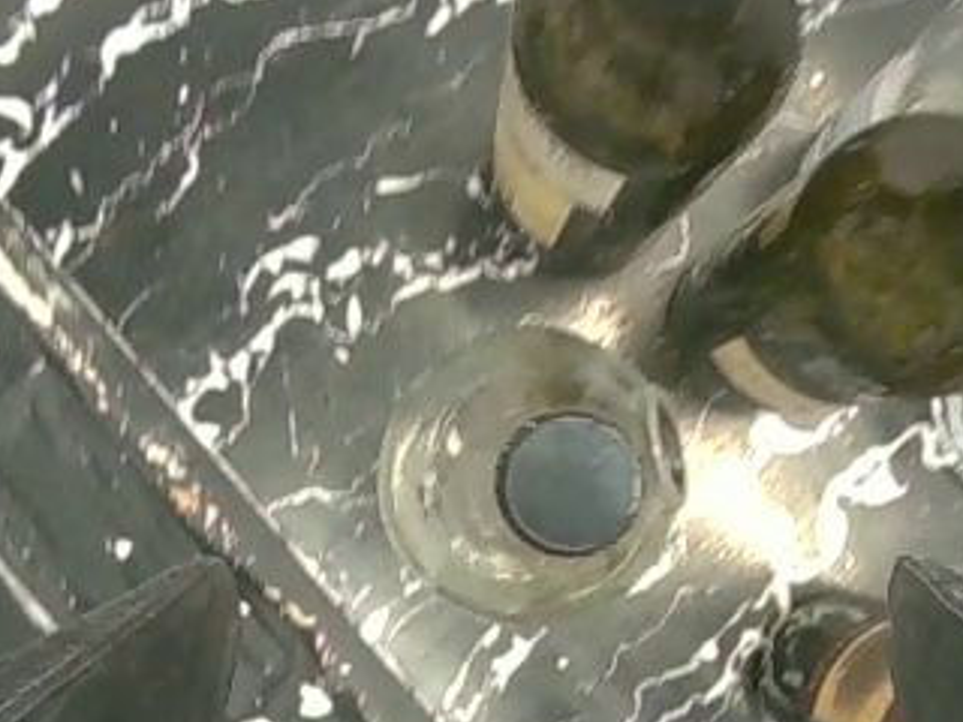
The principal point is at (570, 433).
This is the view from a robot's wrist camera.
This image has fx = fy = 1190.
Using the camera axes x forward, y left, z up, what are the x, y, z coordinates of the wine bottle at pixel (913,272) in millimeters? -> 280, -81, 38
